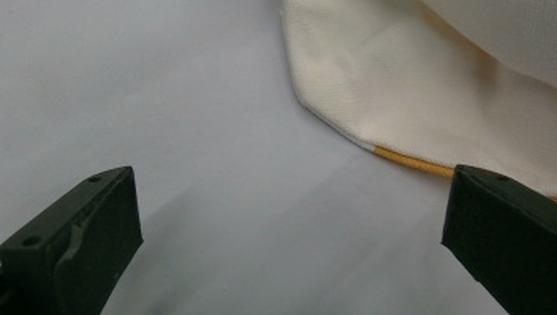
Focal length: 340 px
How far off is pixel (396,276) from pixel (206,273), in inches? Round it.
A string stretched from pixel (206,273) to pixel (396,276) would measure 2 inches.
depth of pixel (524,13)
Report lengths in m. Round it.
The depth of pixel (524,13) is 0.09 metres.
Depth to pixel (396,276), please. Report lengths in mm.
In camera coordinates, pixel (396,276) has a depth of 109 millimetres.
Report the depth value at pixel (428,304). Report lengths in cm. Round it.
The depth of pixel (428,304) is 11 centimetres.
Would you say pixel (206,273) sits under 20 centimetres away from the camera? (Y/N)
Y
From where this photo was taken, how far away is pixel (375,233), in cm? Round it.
Seen from the camera, pixel (375,233) lies at a depth of 11 centimetres.
